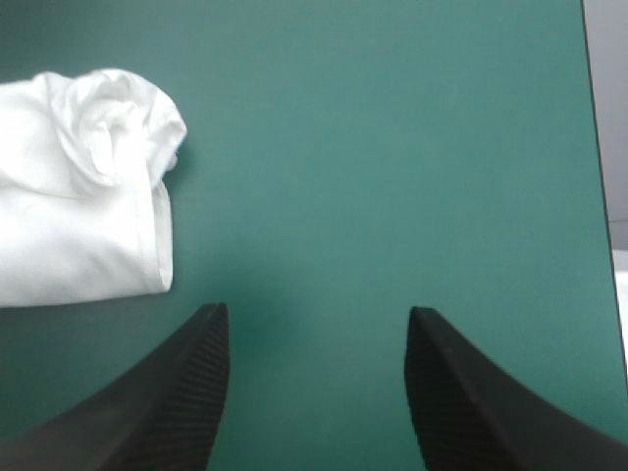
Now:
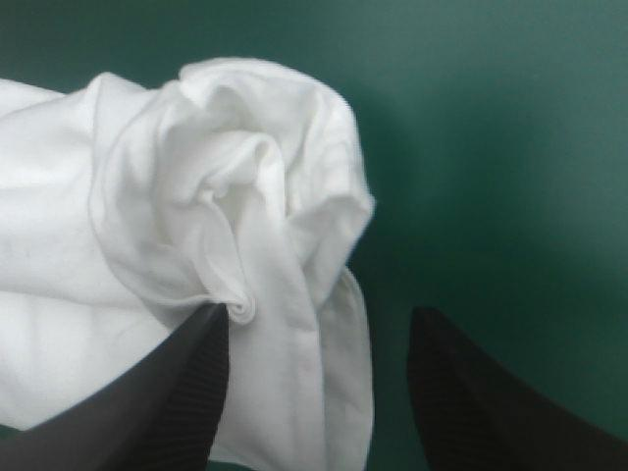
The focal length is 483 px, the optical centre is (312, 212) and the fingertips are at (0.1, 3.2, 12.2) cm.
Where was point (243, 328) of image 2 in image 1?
[110, 193]
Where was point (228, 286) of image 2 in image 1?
[107, 168]
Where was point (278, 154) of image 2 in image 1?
[139, 112]
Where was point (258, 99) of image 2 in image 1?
[136, 85]
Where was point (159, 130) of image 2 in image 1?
[95, 85]
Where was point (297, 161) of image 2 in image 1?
[147, 119]
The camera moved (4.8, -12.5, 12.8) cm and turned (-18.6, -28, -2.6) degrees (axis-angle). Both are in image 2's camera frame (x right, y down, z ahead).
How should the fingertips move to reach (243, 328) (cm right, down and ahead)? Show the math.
Same point in image 1: (110, 193)
Lens distortion: small
Without the rotation = (110, 193) rotated by (18.6, 28, 2.6) degrees = (359, 29)
Parallax in y = 29 − 328 = -299 px
Pixels from centre = 29 − 212 = -183 px
Depth = (focal length × move down − pixels from centre × move ahead) ÷ parallax = (483 × (-12.5) − (-183) × 12.8) ÷ (-299) = (-6037.5 − (-2342.4)) ÷ (-299) = -3695.1 ÷ (-299) = 12.4 cm
Right of the camera = (x − centre x) × depth ÷ focal length = (243 − 312) × 12.4 ÷ 483 = -1.8 cm
Down from the camera = (y − centre y) × depth ÷ focal length = (328 − 212) × 12.4 ÷ 483 = 3.0 cm
Offset = (right, down, depth) − fingertips = (-1.8, 3.0, 12.4) − (0.1, 3.2, 12.2) = (-1.9, -0.2, 0.2) cm
Would closing now pinch that exact spot? yes
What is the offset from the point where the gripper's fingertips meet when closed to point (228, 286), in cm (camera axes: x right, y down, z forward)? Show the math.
Same point in image 1: (107, 168)
Lens distortion: small
Without the rotation = (107, 168) rotated by (18.6, 28, 2.6) degrees = (356, 2)
Parallax in y = 2 − 286 = -284 px
Pixels from centre = 2 − 212 = -210 px
Depth = (focal length × move down − pixels from centre × move ahead) ÷ parallax = (483 × (-12.5) − (-210) × 12.8) ÷ (-284) = (-6037.5 − (-2688)) ÷ (-284) = -3349.5 ÷ (-284) = 11.8 cm
Right of the camera = (x − centre x) × depth ÷ focal length = (228 − 312) × 11.8 ÷ 483 = -2.1 cm
Down from the camera = (y − centre y) × depth ÷ focal length = (286 − 212) × 11.8 ÷ 483 = 1.8 cm
Offset = (right, down, depth) − fingertips = (-2.1, 1.8, 11.8) − (0.1, 3.2, 12.2) = (-2.2, -1.4, -0.4) cm
Would closing now pinch that exact spot? maybe
